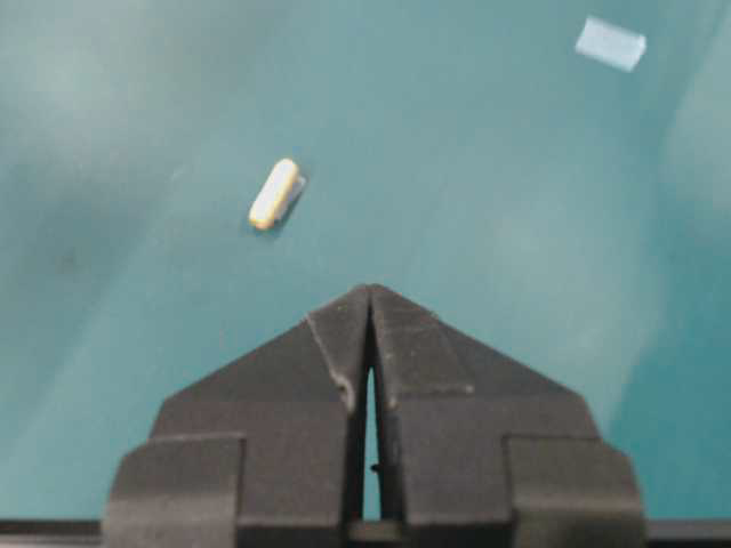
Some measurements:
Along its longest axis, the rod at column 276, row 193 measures 2.4 cm.
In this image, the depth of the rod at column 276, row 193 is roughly 22.9 cm.
